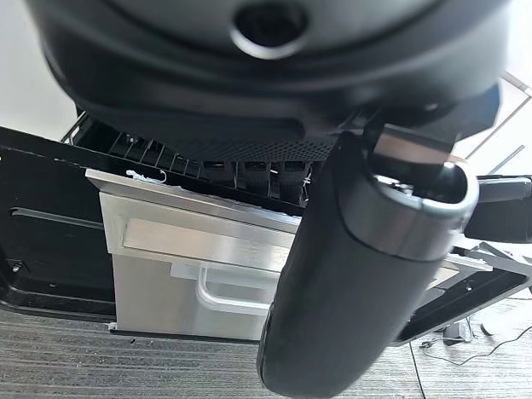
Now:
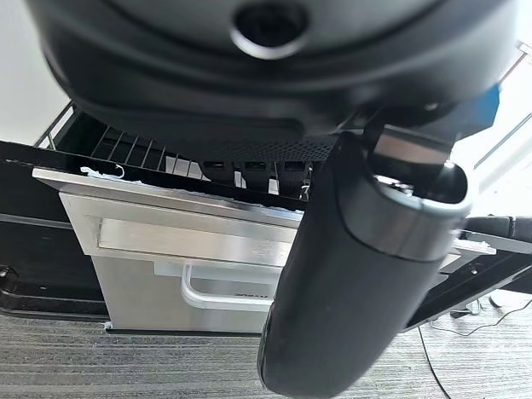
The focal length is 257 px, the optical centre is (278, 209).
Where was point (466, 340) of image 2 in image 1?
[459, 369]
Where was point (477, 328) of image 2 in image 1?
[470, 357]
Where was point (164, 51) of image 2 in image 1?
on the gripper
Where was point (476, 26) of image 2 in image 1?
on the gripper
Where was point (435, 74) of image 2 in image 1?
on the gripper
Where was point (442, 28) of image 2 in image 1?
on the gripper
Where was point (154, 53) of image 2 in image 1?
on the gripper
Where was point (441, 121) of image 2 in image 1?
on the gripper
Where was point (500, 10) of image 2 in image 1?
on the gripper
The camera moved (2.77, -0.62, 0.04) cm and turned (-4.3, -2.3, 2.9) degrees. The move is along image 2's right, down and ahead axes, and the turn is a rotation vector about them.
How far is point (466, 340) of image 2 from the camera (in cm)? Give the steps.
Match in image 1: (459, 369)
Lens distortion: small
Without the rotation = (459, 369) rotated by (4.3, 2.3, -2.9) degrees = (474, 338)
Parallax in x = 474 - 466 = 8 px, too small to triangulate
Estimated depth ~ 87.1 cm
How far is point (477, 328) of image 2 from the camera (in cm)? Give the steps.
Match in image 1: (470, 357)
Lens distortion: small
Without the rotation = (470, 357) rotated by (4.3, 2.3, -2.9) degrees = (486, 327)
Parallax in x = 486 - 477 = 9 px, too small to triangulate
Estimated depth ~ 91.3 cm
